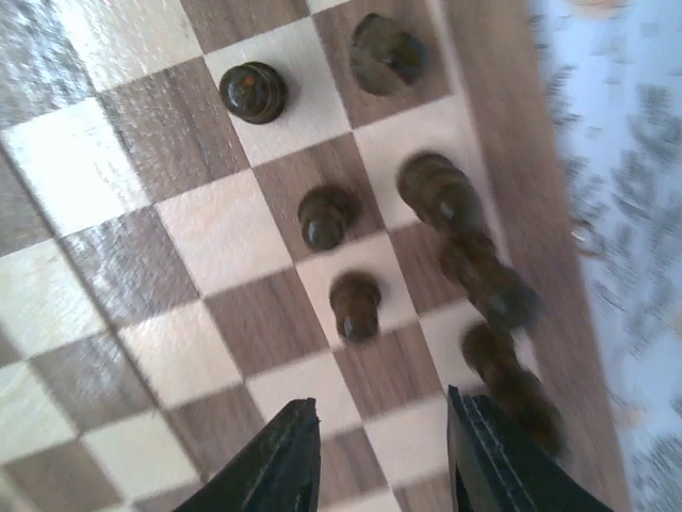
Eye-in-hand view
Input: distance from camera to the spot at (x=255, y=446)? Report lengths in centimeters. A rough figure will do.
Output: Looks like 7 centimeters.
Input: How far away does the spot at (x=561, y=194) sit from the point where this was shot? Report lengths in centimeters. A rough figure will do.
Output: Close to 13 centimeters.
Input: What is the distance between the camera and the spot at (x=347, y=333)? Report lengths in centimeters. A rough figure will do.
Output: Looks like 12 centimeters.
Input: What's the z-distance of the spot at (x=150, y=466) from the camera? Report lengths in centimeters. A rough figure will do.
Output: Looks like 16 centimeters.
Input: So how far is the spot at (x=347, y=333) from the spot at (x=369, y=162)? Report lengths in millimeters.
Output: Around 48 millimeters, point to point.
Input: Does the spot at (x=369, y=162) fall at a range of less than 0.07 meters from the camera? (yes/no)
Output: No.
